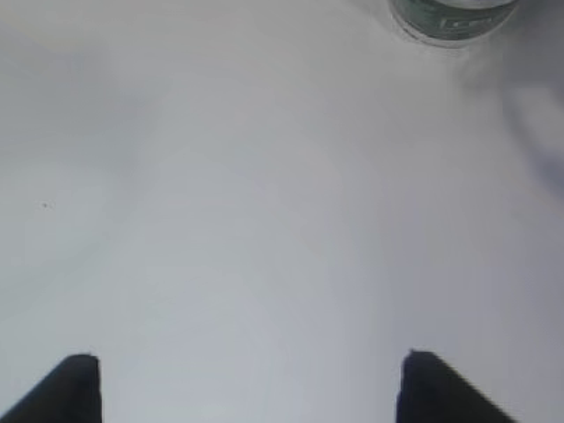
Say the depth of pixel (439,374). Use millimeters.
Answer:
109mm
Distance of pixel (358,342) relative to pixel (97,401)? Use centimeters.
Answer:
25.3cm
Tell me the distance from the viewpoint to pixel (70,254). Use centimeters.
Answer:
37.1cm
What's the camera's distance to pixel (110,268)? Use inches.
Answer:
14.5in
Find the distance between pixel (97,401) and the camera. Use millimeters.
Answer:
113mm
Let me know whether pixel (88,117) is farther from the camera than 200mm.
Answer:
yes
